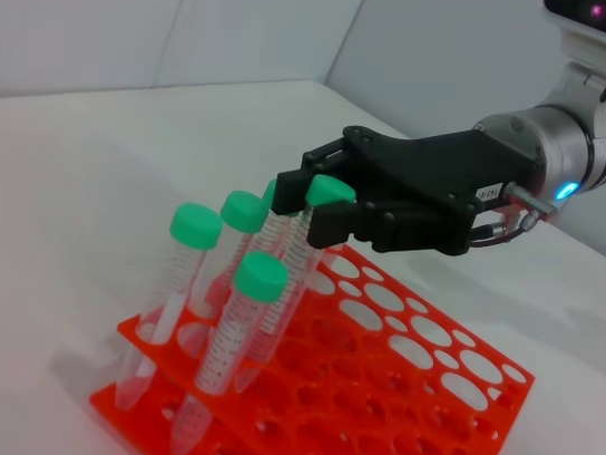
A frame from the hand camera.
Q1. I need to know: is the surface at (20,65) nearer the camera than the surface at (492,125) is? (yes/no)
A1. No.

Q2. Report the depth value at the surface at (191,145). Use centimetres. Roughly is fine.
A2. 64 centimeters.

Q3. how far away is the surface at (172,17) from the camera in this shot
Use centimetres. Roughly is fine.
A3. 68 centimeters.

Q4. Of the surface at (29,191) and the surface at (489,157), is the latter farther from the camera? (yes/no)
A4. No.

